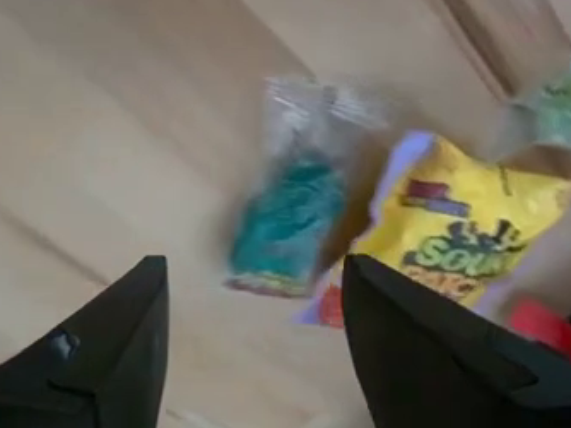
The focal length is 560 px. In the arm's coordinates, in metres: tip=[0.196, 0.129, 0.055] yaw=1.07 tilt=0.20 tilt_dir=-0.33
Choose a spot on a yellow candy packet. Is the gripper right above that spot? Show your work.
Yellow candy packet: at (462, 211)
Where the gripper would land: (246, 137)
Error right in the image: about 0.061 m
Error up in the image: about -0.016 m
Image right, in the arm's axes = (cos(yaw), sin(yaw)) = (cos(1.07), sin(1.07)) = (0.480, 0.877)
Image up, in the arm's axes = (-sin(yaw), cos(yaw)) = (-0.877, 0.480)
Move = error right * image right + error up * image up = 0.061 * (0.480, 0.877) + (-0.016) * (-0.877, 0.480) = (0.043, 0.046) m
New position = tip + move = (0.196, 0.129) + (0.043, 0.046) = (0.239, 0.175) m
Distance to move = sqrt(0.043^2 + 0.046^2) = 0.063 m
Lined up (within 0.02 m)? 0.063 >= 0.02, so no
